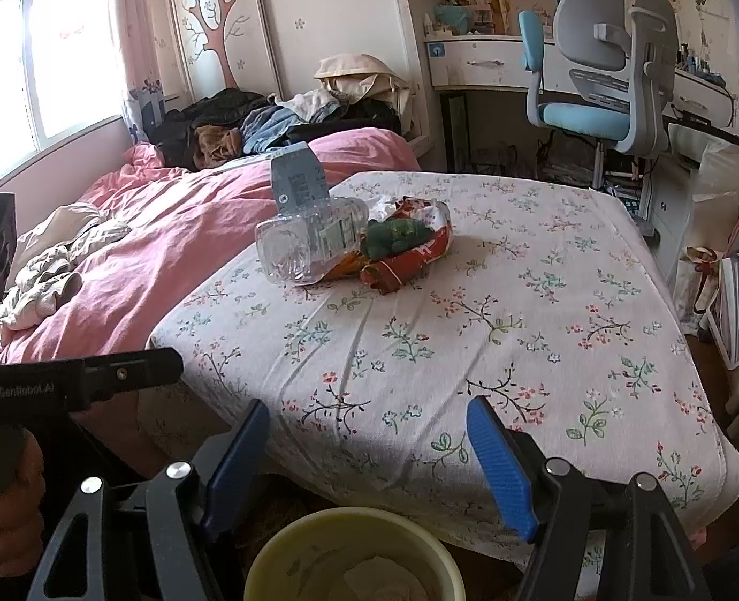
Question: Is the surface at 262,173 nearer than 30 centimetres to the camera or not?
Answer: no

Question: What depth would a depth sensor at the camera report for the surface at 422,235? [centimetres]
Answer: 30.0 centimetres

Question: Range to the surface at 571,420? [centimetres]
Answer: 15.5 centimetres

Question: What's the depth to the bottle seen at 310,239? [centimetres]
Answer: 25.4 centimetres

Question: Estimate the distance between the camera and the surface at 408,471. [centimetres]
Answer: 17.2 centimetres

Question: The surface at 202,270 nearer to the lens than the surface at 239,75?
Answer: yes

